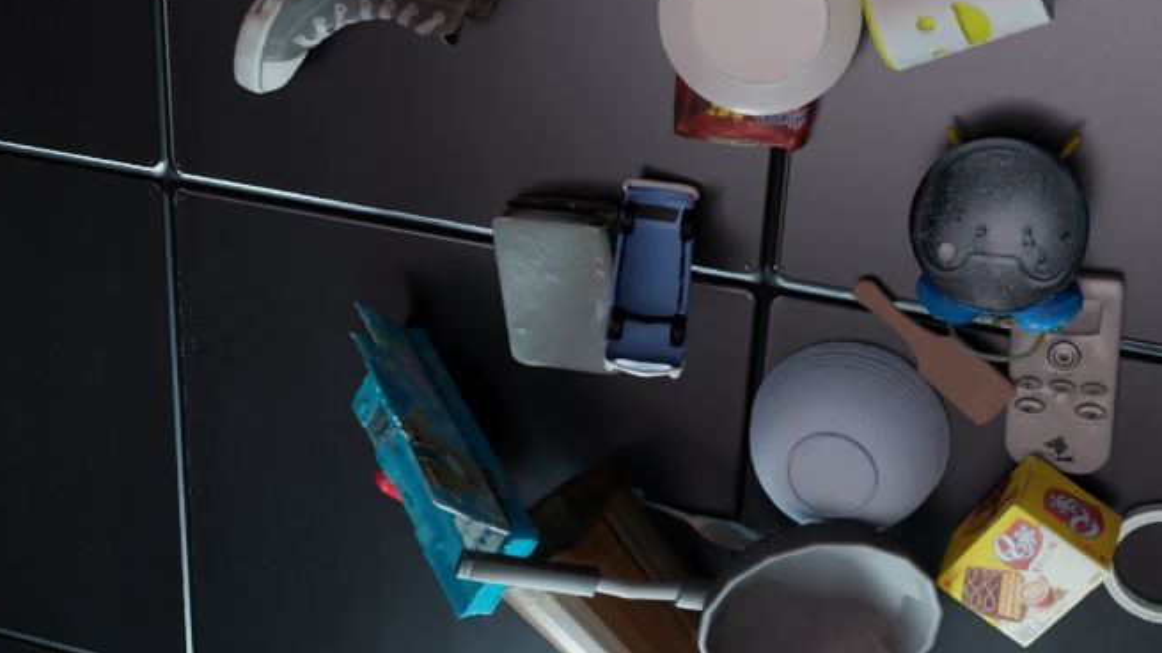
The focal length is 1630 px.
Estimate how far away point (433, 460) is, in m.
1.17
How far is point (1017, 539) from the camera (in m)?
1.14
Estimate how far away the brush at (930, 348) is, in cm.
116.5
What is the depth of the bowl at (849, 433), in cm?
118.6
